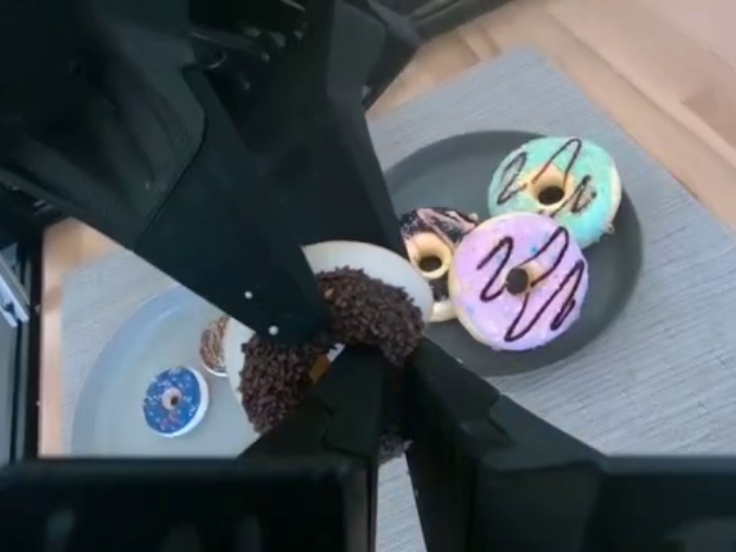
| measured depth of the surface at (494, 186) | 35.2 centimetres |
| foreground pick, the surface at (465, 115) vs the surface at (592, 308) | The surface at (592, 308) |
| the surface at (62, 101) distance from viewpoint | 9.0 centimetres |
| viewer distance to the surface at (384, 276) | 10.4 centimetres |
